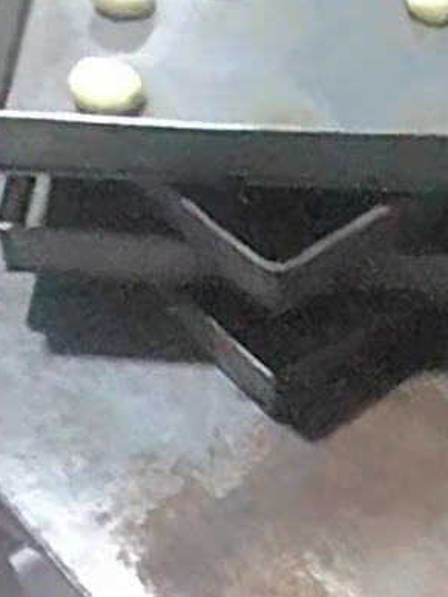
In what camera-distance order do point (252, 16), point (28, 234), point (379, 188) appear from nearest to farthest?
point (379, 188) → point (28, 234) → point (252, 16)

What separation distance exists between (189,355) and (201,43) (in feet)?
0.885

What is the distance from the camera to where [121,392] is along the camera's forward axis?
2.776 feet

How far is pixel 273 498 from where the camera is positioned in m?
0.764

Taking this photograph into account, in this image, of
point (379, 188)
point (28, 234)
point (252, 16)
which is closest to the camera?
point (379, 188)

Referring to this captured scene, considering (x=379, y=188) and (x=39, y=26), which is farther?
(x=39, y=26)

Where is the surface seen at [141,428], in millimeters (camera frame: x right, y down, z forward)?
(-68, 108, 811)

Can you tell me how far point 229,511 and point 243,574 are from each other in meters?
0.051

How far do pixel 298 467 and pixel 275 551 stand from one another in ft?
0.244

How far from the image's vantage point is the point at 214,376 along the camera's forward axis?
0.861m

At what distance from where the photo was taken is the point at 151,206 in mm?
775

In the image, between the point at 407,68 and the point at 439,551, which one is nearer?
the point at 439,551

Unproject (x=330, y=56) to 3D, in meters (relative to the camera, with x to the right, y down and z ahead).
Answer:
(0.093, -0.208, 0.880)

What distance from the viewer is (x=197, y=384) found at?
85.2 cm

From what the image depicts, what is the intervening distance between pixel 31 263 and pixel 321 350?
25.1 centimetres

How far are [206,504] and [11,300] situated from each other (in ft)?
0.887

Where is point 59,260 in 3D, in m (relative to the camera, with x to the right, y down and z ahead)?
(-0.135, -0.030, 0.831)

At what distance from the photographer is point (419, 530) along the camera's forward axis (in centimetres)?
75.0

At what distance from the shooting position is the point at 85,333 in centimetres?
87.6

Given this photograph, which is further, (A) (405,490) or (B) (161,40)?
(B) (161,40)

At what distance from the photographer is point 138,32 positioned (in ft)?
2.868

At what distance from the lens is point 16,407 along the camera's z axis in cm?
83.8

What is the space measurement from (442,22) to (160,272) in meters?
0.325
